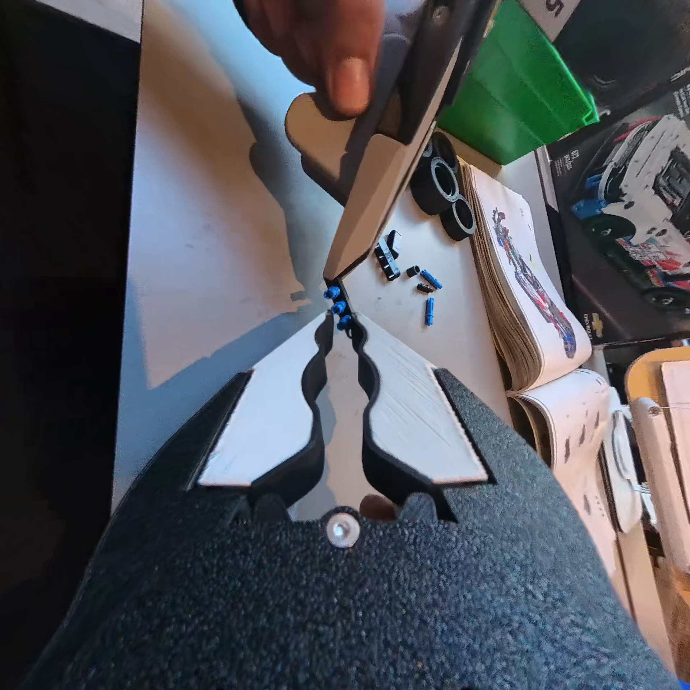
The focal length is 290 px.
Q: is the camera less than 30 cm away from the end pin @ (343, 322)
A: yes
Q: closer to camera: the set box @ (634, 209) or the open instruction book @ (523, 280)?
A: open instruction book
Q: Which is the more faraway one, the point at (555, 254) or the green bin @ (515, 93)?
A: point at (555, 254)
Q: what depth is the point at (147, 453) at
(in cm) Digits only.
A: 11.2
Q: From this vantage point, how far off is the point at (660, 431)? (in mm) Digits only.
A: 368
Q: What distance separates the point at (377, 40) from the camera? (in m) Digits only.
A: 0.110
